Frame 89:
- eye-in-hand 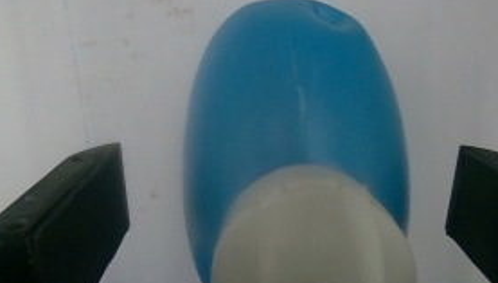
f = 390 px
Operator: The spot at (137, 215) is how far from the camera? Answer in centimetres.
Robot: Roughly 25.8 cm.
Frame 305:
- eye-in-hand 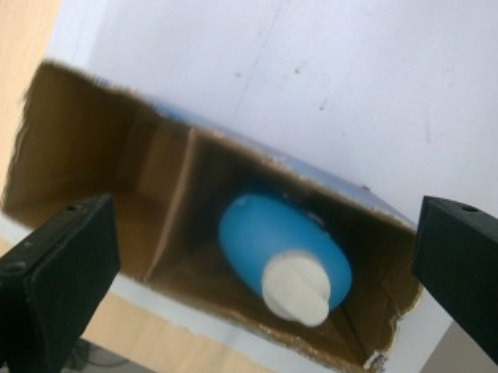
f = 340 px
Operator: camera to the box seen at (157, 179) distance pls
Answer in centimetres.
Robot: 35.7 cm or so.
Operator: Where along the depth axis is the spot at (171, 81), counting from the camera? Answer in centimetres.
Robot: The camera is 33.9 cm from the spot at (171, 81).
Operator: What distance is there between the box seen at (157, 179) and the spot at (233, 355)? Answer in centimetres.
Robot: Around 21.7 cm, point to point.
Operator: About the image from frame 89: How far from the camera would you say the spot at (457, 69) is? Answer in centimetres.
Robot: 23.5 cm from the camera.
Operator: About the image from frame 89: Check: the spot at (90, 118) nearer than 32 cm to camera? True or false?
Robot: True
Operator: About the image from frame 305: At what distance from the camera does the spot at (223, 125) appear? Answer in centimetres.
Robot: Roughly 34.4 cm from the viewpoint.
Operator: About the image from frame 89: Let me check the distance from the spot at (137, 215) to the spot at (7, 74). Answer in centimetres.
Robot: Just about 11.9 cm.
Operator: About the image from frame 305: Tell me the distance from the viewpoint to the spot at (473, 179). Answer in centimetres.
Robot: Roughly 34.0 cm.
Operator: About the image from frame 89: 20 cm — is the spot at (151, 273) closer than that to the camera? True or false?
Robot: False
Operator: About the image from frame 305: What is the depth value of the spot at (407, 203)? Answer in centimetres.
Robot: Estimated at 34.7 cm.
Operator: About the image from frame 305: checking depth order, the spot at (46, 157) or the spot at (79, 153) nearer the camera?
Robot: That would be the spot at (46, 157).
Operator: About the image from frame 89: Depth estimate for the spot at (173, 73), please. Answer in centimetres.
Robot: That's 23.7 cm.
